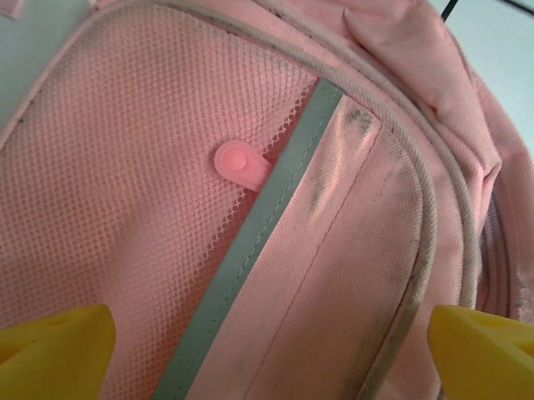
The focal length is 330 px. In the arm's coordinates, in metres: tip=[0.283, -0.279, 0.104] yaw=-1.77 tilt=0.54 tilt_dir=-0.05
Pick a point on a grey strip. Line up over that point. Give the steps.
Grey strip: at (249, 249)
Going straight down, the gripper lands at: (273, 310)
Gap right in the picture: about -0.007 m
Gap up in the picture: about 0.020 m
Picture right, in the arm's axes = (cos(yaw), sin(yaw)) = (cos(-1.77), sin(-1.77)) = (-0.198, -0.980)
Picture up, in the arm's axes = (-sin(yaw), cos(yaw)) = (0.980, -0.198)
Move = gap right * picture right + gap up * picture up = -0.007 * (-0.198, -0.980) + 0.020 * (0.980, -0.198) = (0.021, 0.003) m
New position = tip + move = (0.283, -0.279) + (0.021, 0.003) = (0.304, -0.276) m
Length of the move = sqrt(0.021^2 + 0.003^2) = 0.021 m
Lined up before moving (within 0.02 m)? 0.021 >= 0.02, so no
